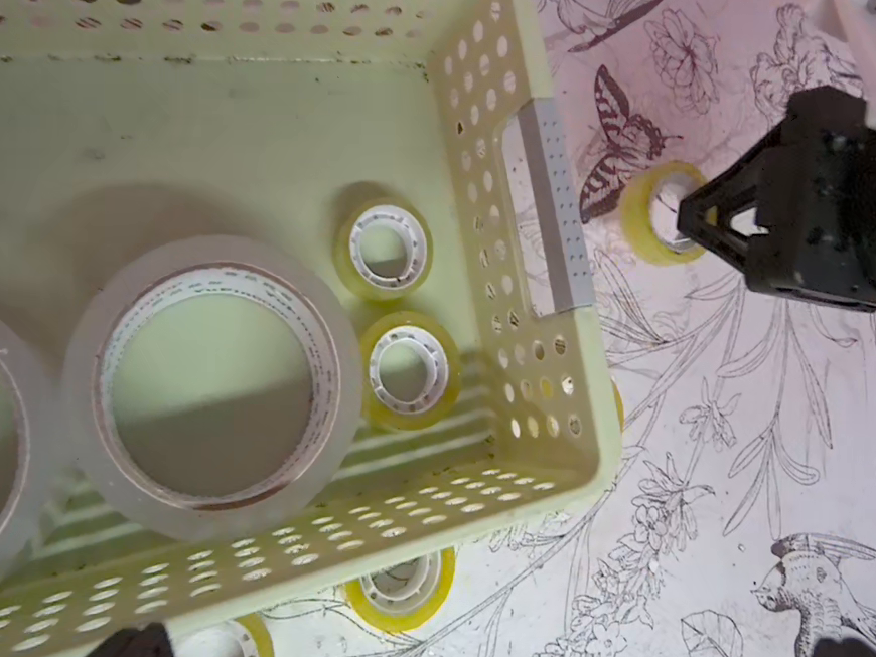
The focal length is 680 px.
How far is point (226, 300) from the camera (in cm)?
28.5
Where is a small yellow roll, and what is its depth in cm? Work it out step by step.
Location: (406, 331)
Opposite edges: (409, 311), (413, 428)
Apparent size = sqrt((413 - 409)**2 + (428 - 311)**2) = 117 px
Real size ~ 4.8 cm
Distance = focal length * real size / apparent size = 680 * 4.8 / 117 = 27.9 cm
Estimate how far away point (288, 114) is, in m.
0.309
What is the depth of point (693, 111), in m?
0.418
